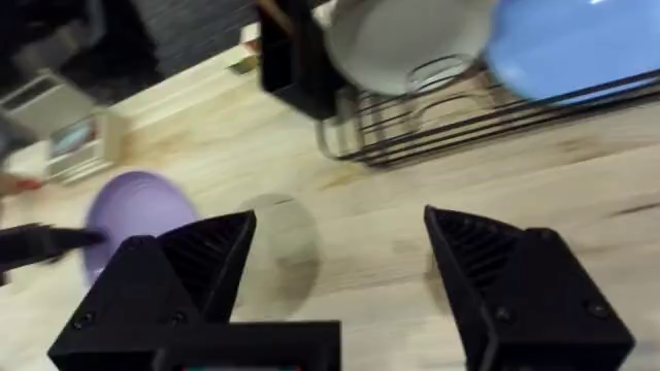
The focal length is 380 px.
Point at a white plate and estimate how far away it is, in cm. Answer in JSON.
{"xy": [388, 35], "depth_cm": 43.1}
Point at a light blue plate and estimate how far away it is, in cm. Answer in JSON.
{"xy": [569, 45], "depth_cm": 40.3}
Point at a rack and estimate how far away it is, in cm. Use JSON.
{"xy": [457, 111], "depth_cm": 46.3}
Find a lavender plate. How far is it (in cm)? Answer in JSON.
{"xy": [140, 206], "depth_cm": 40.1}
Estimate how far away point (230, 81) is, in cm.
66.4
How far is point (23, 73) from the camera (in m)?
1.30
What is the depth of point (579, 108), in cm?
40.3
